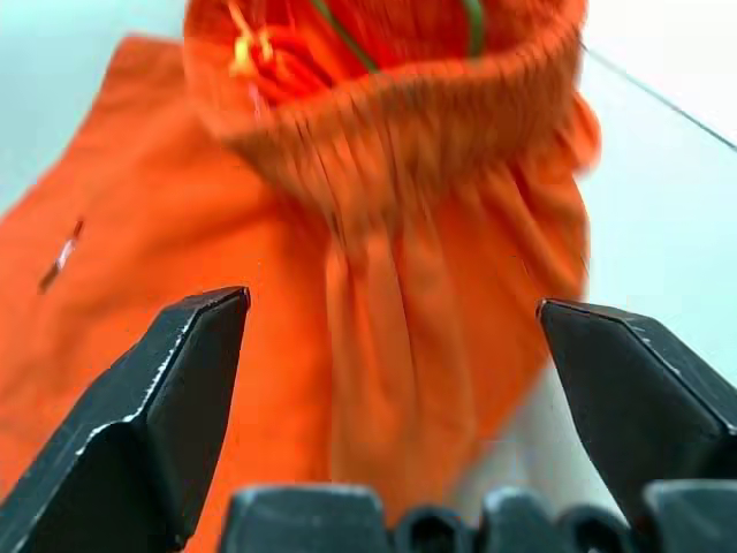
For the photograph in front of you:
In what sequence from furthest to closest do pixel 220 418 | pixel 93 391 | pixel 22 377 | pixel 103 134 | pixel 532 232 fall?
pixel 103 134 → pixel 22 377 → pixel 532 232 → pixel 220 418 → pixel 93 391

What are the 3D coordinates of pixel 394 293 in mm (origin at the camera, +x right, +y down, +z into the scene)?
(9, 6, 124)

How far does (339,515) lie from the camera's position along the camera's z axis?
54 millimetres

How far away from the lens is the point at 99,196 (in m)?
0.229

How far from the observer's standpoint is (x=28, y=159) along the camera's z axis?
0.847ft

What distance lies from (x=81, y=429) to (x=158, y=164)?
197 millimetres

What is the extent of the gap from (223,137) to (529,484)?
6.11 inches

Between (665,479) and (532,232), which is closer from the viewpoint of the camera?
(665,479)

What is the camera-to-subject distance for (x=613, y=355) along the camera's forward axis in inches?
3.04

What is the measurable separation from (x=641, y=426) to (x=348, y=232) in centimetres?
7.8

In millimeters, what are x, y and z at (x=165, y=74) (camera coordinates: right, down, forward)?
(-118, -119, 271)

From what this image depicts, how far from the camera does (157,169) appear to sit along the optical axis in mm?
223

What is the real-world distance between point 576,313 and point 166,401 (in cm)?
7.6

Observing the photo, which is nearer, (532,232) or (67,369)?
(532,232)

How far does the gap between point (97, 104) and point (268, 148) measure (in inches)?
8.11

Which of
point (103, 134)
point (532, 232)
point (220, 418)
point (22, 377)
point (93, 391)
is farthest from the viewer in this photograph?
point (103, 134)

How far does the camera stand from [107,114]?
0.263m

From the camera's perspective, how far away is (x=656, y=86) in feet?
0.955

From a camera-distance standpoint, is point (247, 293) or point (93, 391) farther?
point (247, 293)

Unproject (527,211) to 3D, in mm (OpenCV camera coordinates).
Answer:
(51, -19, 141)

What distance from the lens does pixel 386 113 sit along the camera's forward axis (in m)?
0.114

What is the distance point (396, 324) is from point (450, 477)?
0.164ft

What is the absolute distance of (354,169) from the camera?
11.7 cm
